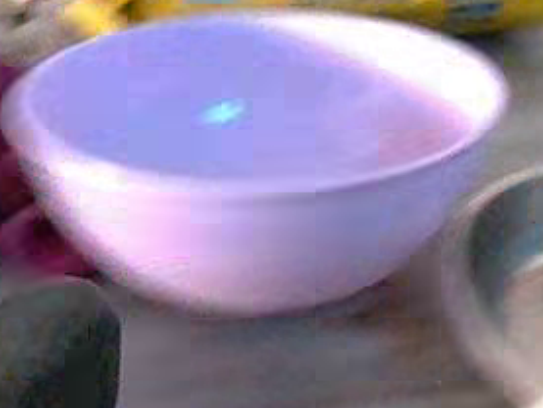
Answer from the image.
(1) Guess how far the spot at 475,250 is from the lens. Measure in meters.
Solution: 0.226 meters
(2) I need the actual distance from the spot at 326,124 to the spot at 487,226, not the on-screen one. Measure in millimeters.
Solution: 73 millimeters
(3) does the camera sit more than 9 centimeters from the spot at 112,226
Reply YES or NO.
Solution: YES
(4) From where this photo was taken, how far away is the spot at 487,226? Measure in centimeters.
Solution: 23.3 centimeters
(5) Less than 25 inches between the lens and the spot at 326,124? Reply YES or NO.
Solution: YES
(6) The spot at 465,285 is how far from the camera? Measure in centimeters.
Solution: 20.9 centimeters
